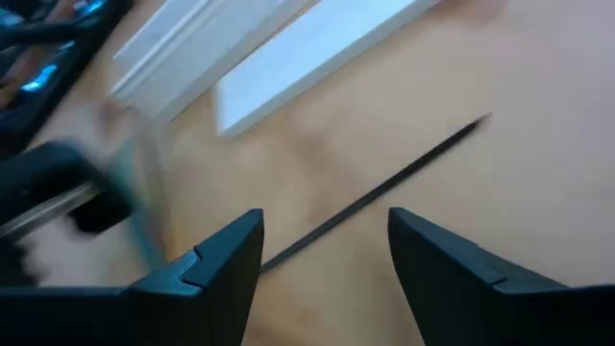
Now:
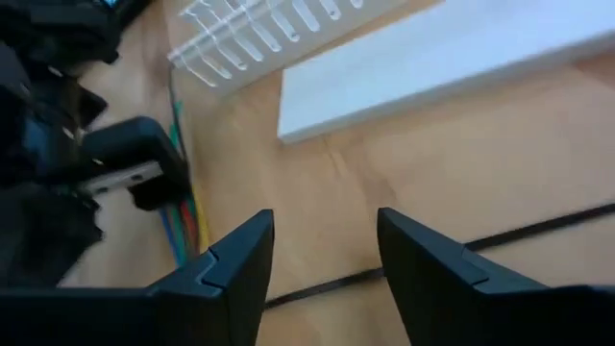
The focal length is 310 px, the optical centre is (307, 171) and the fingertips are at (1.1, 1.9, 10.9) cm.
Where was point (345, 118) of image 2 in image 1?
[280, 95]
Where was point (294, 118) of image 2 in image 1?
[235, 111]
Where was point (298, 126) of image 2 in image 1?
[239, 117]
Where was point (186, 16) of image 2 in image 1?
[119, 57]
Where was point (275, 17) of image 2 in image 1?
[198, 39]
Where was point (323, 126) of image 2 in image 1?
[261, 110]
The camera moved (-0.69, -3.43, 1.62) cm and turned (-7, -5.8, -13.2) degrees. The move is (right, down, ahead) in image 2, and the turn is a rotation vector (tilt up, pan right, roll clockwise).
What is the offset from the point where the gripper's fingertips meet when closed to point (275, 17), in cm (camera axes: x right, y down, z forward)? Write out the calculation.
In image 1: (198, 39)
Lens distortion: small
Corrected for the turn = (198, 39) rotated by (7, 5.8, 13.2) degrees = (264, -23)
Disparity in y = -23 − 17 = -40 px
Pixels from centre = -23 − 171 = -194 px
Depth = (focal length × move down − pixels from centre × move ahead) / disparity = (310 × (-3.43) − (-194) × 1.62) / (-40) = (-1063.3 − (-314.28)) / (-40) = -749.02 / (-40) = 18.7 cm
Right of the camera = (x − centre x) × depth / focal length = (275 − 307) × 18.7 / 310 = -1.9 cm
Down from the camera = (y − centre y) × depth / focal length = (17 − 171) × 18.7 / 310 = -9.3 cm
Offset = (right, down, depth) − fingertips = (-1.9, -9.3, 18.7) − (1.1, 1.9, 10.9) = (-3.0, -11.2, 7.8) cm
Between the fingers? no
